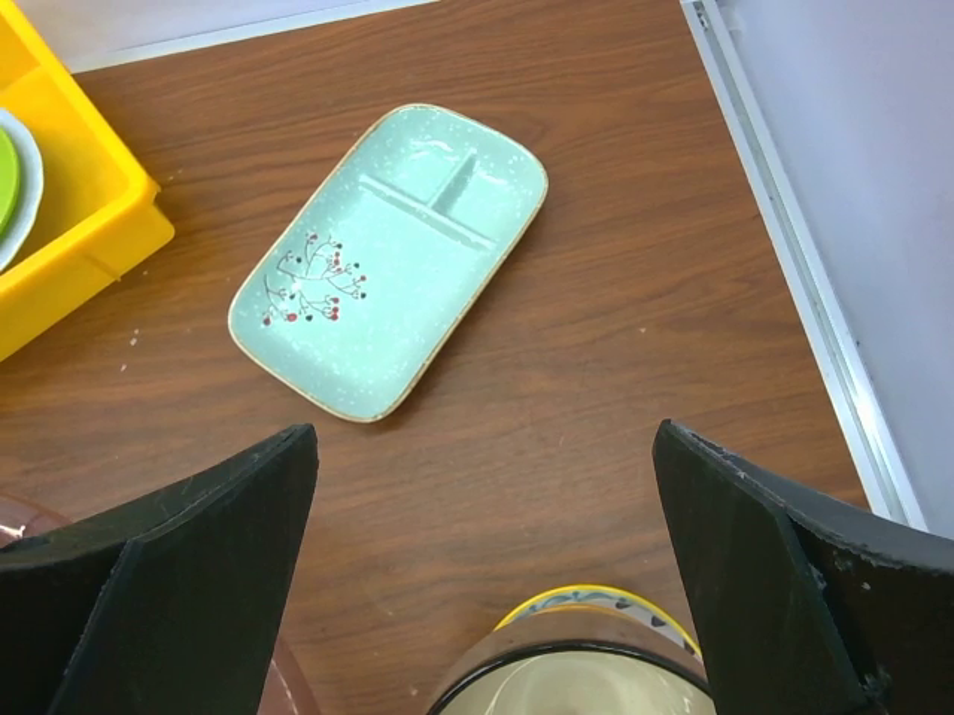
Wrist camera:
To put the yellow tray @ (100, 224) dead centre, is aiming the camera a bit more to the left the correct fix? Answer: yes
Of the two sideways gaps around the yellow tray @ (100, 224), is the gap to the left border the smaller one? Answer: yes
